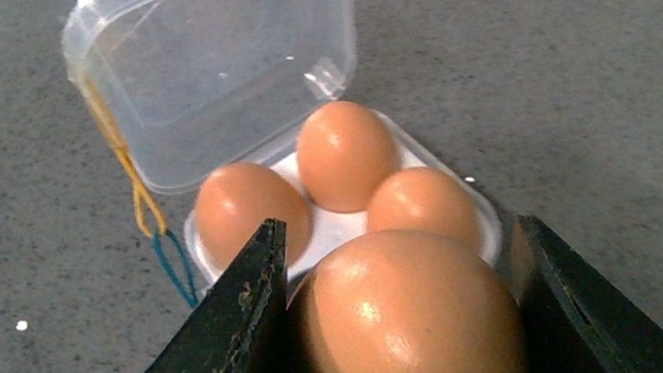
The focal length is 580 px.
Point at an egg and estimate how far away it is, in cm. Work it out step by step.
Pixel: (407, 343)
Edges: (288, 339), (523, 339)
Apparent span = 523 − 288 = 235 px
Physical span ≈ 3.5 cm
Distance = focal length × physical span / apparent span = 580 × 3.5 / 235 = 8.6 cm
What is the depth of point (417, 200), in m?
0.20
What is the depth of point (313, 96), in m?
0.27
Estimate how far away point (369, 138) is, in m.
0.23
